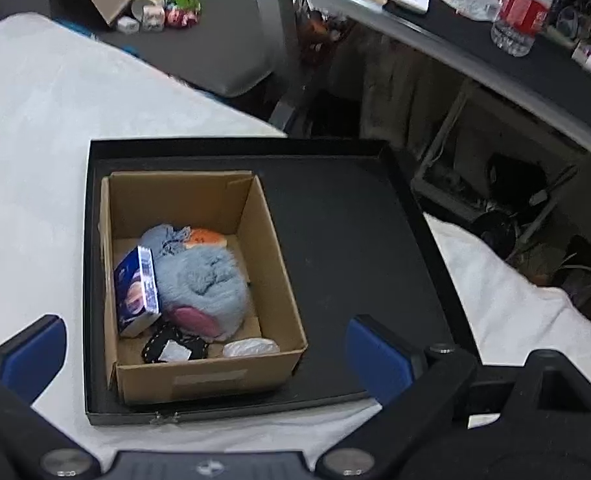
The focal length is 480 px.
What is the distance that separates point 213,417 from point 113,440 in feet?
0.30

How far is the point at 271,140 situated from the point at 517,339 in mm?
408

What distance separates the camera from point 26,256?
0.45m

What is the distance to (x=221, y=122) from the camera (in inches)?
25.69

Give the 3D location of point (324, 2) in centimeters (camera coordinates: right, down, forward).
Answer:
(4.7, -30.1, 56.8)

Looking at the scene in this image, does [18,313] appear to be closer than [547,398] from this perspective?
No

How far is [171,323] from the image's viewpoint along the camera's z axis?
1.403 ft

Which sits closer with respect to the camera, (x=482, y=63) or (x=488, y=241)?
(x=482, y=63)

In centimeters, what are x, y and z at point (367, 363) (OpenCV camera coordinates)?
(2.0, 3.2, 12.4)

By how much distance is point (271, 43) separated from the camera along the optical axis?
74.3 cm

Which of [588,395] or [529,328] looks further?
[529,328]

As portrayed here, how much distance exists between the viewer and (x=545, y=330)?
578 millimetres

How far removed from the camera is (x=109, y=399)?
0.39 m

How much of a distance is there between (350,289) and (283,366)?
0.18m

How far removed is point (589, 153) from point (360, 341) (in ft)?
2.87

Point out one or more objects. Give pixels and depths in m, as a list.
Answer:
- cardboard box (197,285): 0.415 m
- black tray (350,241): 0.584 m

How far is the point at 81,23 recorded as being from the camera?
2.589ft

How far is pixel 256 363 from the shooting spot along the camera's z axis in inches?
14.36
